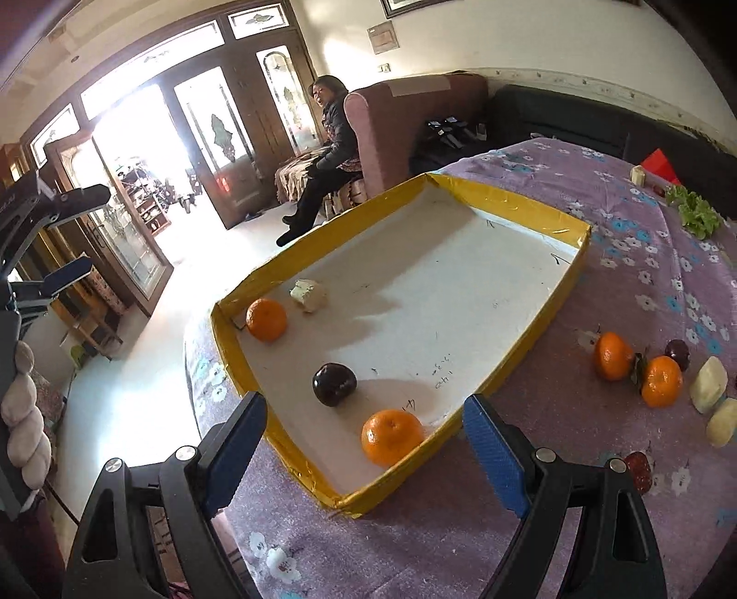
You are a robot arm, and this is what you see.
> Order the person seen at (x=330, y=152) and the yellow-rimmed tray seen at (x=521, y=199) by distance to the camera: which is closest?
The yellow-rimmed tray
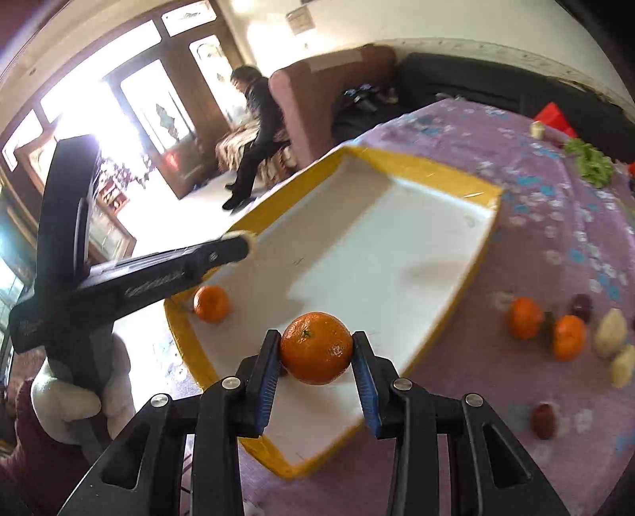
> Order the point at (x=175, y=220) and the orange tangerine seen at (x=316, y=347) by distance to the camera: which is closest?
The orange tangerine seen at (x=316, y=347)
